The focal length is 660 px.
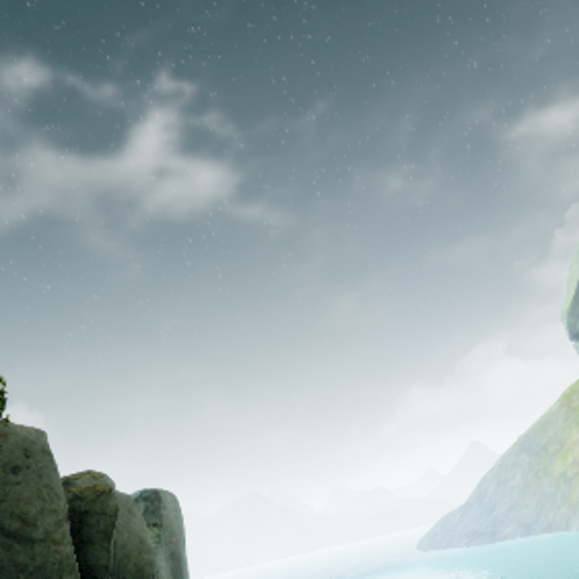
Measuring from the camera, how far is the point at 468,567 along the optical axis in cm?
4739

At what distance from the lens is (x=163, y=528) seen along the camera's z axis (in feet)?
52.4

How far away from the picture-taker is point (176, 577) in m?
15.3

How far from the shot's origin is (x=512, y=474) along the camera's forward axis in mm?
57422

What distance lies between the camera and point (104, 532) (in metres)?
9.33

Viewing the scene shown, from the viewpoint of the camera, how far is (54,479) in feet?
26.3

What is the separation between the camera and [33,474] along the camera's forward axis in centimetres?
777

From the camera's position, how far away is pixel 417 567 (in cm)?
5597

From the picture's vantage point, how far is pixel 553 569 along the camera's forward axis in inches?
1663
